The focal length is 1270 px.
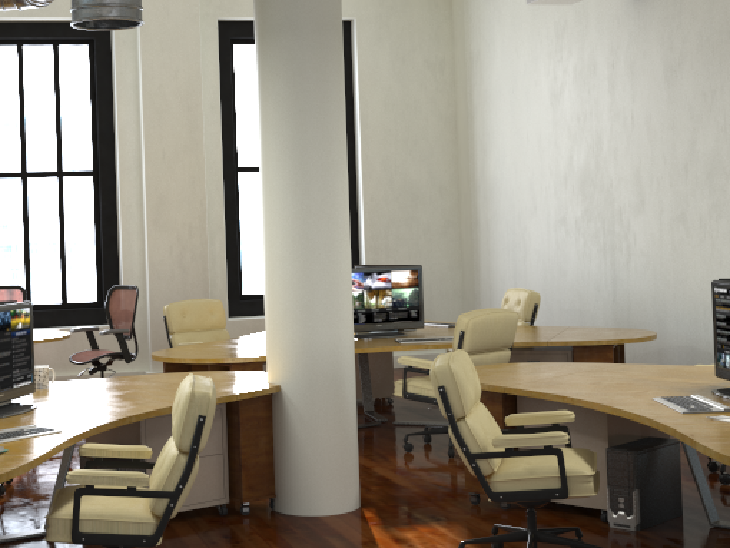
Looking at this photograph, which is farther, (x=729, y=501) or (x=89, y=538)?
(x=729, y=501)

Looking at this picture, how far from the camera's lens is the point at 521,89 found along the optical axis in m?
13.0

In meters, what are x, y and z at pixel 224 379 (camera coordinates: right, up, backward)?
(-0.86, -0.64, -7.65)

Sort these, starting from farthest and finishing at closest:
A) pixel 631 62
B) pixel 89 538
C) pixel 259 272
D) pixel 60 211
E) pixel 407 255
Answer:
pixel 259 272 → pixel 407 255 → pixel 60 211 → pixel 631 62 → pixel 89 538

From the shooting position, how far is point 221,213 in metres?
13.8

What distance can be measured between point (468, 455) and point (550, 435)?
38cm

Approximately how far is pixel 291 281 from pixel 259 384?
65cm

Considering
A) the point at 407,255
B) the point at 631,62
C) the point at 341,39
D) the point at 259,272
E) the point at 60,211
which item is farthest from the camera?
the point at 259,272

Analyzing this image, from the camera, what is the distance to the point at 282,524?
7.12 meters

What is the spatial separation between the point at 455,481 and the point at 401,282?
8.02ft

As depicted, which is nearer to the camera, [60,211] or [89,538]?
[89,538]

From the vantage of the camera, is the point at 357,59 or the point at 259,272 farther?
the point at 259,272

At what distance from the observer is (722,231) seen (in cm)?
997

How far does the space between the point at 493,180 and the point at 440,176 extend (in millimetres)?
959

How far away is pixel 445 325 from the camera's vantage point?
1096cm

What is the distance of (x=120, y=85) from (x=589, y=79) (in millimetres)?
4940

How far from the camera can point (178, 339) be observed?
11020 mm

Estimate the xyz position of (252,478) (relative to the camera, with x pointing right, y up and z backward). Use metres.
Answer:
(-0.65, -1.17, -7.33)

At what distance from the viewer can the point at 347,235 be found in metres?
7.41

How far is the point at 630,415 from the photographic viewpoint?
608cm

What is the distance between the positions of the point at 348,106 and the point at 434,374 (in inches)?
347

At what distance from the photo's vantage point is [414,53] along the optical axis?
47.5 feet

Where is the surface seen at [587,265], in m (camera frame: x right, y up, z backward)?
(2.02, 0.09, -11.96)
